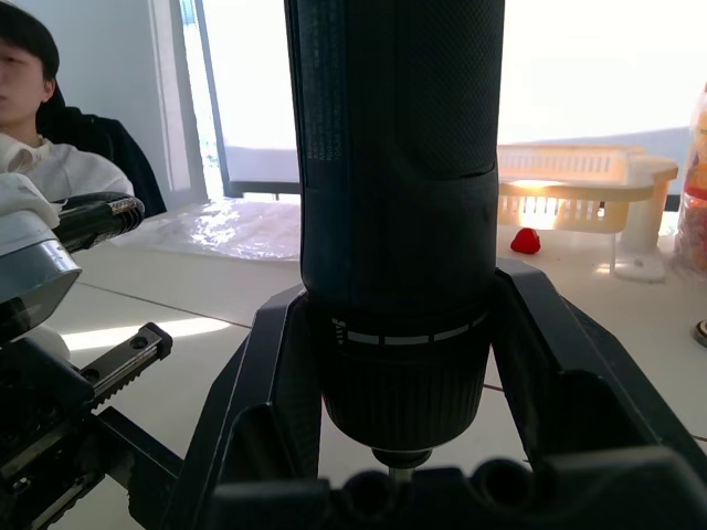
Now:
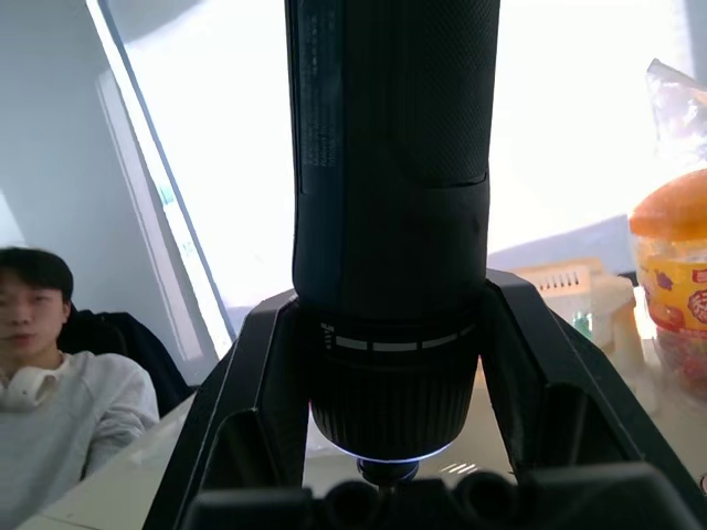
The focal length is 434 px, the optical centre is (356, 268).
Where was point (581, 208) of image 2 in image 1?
[626, 120]
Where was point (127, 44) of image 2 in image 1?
out of view
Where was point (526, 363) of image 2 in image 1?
on the gripper
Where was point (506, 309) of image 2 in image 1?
on the gripper
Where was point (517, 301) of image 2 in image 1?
on the gripper
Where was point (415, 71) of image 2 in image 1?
on the gripper
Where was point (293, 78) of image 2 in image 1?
on the gripper
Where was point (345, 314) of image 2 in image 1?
on the gripper
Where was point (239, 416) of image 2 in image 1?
on the gripper
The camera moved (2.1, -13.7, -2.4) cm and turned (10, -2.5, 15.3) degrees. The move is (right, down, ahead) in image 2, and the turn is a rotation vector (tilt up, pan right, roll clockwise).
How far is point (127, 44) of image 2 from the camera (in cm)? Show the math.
In image 1: out of view, so can't triangulate
Depth by eye ~ 105.1 cm
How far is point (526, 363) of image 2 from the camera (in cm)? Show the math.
In image 1: it moves with the camera, so can't triangulate
Depth by eye ~ 6.4 cm
